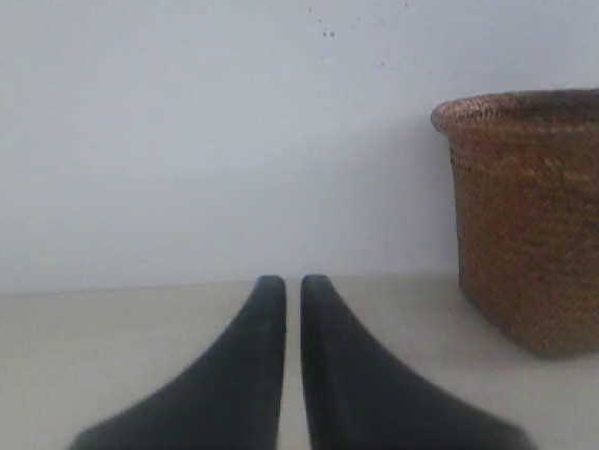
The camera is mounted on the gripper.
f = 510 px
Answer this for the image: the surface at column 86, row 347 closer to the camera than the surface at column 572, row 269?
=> no
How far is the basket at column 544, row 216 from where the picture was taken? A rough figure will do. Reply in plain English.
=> Somewhere near 46 cm.
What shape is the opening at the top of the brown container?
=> Round
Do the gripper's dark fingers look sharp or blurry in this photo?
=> Blurry, out of focus
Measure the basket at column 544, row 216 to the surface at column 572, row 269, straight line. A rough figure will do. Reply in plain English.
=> 6 cm
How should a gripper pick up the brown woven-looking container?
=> Grip it gently by its thick upper rim and lift it slowly, keeping it upright.
